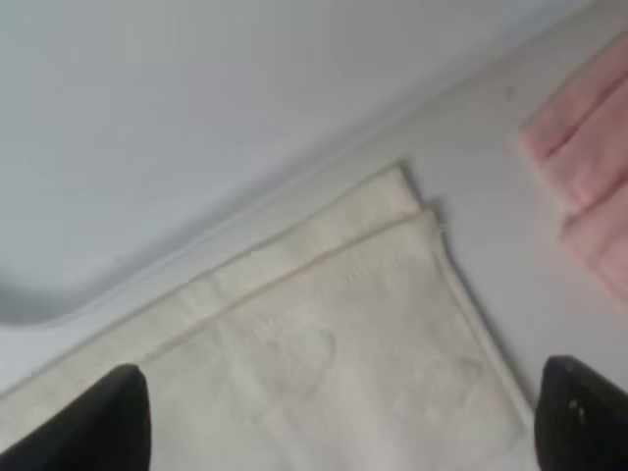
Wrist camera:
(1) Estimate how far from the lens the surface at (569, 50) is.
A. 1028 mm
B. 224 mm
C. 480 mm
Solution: B
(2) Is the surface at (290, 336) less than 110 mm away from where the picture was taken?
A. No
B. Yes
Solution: A
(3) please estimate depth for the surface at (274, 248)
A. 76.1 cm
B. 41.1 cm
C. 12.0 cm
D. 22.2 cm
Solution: D
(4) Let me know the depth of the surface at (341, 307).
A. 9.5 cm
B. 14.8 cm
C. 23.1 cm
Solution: C
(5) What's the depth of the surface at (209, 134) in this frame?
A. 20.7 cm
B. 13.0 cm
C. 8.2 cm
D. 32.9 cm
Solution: A
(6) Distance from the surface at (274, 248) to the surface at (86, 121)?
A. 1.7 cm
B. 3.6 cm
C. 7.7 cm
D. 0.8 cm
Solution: C
